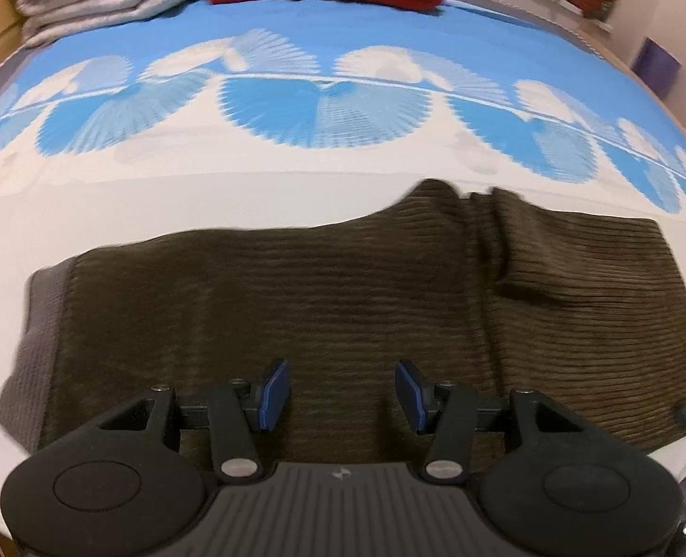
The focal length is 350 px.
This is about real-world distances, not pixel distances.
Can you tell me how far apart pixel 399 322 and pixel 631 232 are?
0.869 ft

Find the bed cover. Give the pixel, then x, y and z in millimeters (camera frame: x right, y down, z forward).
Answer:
(325,105), at (-22, -207, 382)

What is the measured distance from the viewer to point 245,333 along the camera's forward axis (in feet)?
0.677

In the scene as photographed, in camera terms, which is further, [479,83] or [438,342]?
[479,83]

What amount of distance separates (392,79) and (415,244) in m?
0.320

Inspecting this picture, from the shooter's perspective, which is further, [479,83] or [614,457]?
[479,83]

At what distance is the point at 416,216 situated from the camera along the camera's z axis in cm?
26.5

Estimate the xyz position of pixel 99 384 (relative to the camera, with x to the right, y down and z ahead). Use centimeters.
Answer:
(-14.0, 6.0, 15.8)

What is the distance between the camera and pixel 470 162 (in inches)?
14.33

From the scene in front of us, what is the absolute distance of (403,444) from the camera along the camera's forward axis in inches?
7.38

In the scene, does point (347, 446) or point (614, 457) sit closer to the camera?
point (614, 457)

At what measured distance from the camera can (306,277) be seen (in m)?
0.230

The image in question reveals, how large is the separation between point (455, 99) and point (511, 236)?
299mm

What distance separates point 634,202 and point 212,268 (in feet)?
1.918

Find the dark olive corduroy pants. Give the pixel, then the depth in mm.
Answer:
(334, 306), 225 mm

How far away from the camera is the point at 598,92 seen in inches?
24.34

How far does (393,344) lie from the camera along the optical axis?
0.221 meters

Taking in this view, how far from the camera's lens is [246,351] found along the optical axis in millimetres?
201

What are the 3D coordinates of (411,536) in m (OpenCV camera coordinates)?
(0.011, 0.040, 0.043)
